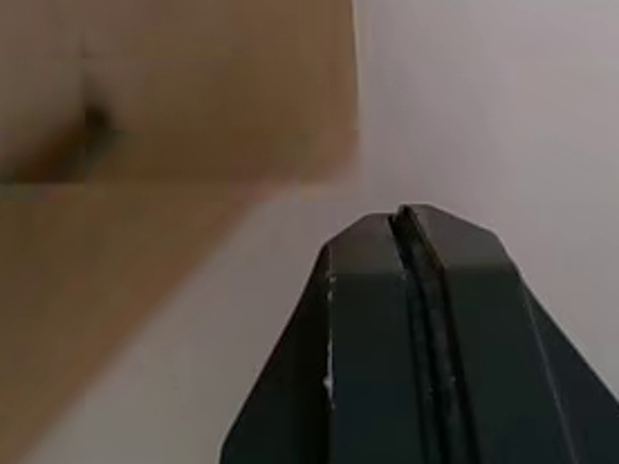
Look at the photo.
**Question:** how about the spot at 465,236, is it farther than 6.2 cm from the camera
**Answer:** yes

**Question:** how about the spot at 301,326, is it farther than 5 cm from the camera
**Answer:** yes

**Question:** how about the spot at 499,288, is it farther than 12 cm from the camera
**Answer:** no

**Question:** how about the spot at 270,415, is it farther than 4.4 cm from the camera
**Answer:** yes

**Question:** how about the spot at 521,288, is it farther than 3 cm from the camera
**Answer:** yes

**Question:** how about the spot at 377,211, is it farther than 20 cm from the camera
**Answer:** no

